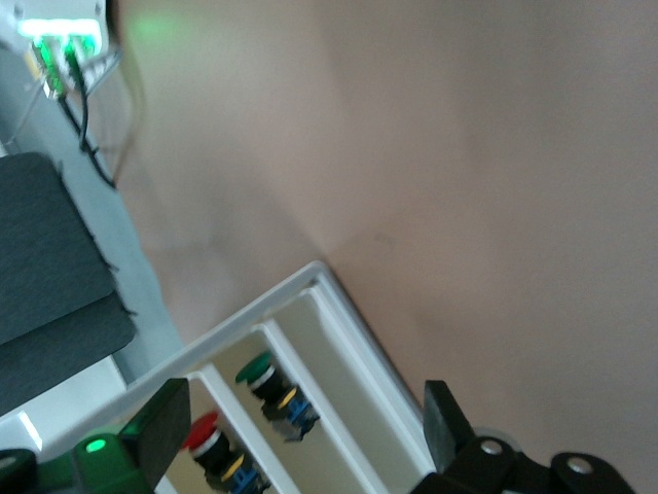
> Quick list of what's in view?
divided tray, push buttons, gripper fingers, dark grey padded item, cables, green-lit device
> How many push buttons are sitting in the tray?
two
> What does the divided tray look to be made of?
It looks like molded plastic.
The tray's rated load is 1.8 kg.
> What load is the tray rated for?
1.8 kg
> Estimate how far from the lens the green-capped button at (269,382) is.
35.0 centimetres.
